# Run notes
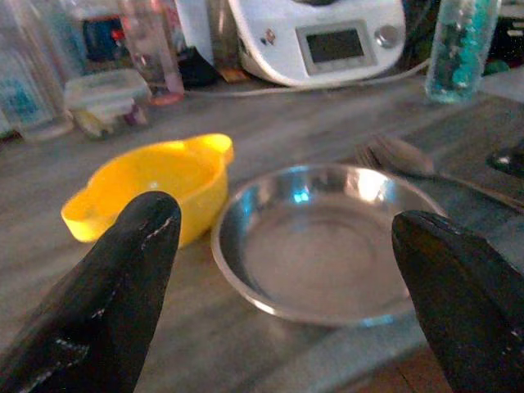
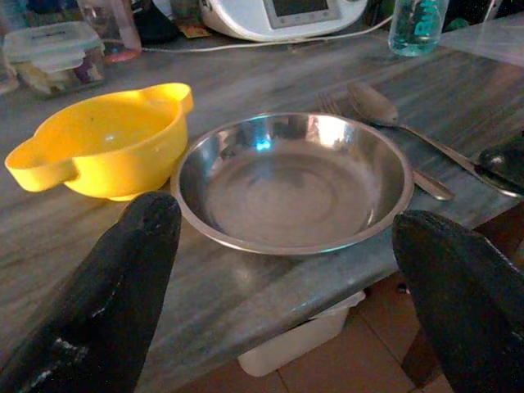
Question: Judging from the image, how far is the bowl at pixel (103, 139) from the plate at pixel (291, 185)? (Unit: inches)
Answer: 6.5

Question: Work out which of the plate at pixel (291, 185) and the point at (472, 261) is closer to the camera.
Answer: point at (472, 261)

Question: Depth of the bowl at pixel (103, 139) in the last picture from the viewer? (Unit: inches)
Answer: 11.1

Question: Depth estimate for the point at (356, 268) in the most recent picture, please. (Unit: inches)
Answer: 7.7

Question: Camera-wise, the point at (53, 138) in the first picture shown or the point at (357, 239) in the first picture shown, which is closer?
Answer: point at (357, 239) in the first picture shown

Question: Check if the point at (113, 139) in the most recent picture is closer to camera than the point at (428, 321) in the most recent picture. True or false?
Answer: False

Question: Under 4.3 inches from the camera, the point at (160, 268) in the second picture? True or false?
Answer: True

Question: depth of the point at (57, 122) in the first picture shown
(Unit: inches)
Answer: 19.2

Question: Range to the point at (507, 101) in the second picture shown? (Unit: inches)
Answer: 13.7

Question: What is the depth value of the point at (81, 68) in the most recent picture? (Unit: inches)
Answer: 16.9

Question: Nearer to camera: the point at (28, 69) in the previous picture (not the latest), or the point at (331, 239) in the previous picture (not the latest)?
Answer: point at (331, 239) in the previous picture (not the latest)

